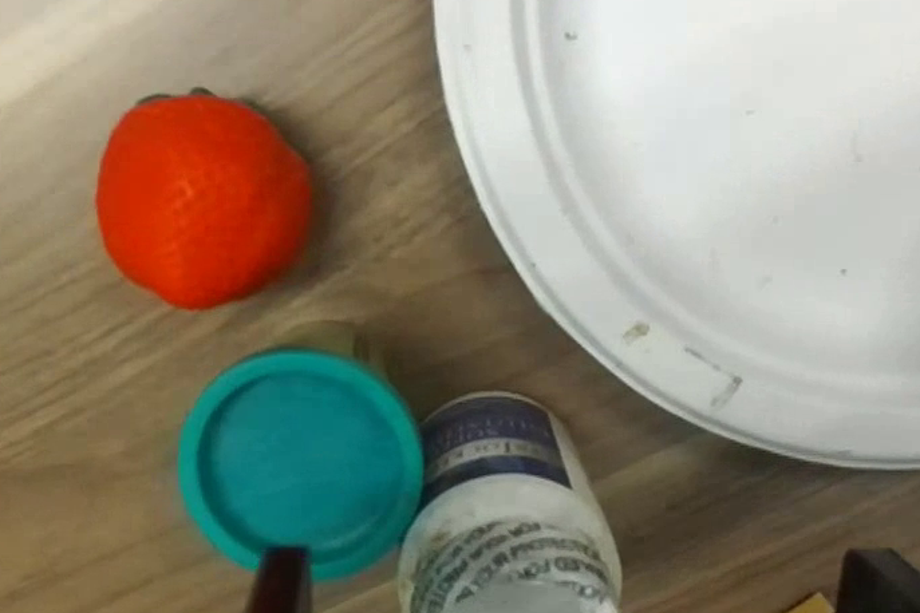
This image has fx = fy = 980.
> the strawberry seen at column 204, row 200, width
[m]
0.046
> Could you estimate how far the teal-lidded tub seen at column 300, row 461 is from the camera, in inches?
8.1
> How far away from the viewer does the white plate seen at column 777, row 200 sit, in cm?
23.0
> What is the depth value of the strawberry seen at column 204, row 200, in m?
0.195
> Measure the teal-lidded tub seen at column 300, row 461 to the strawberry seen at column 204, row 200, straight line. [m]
0.056
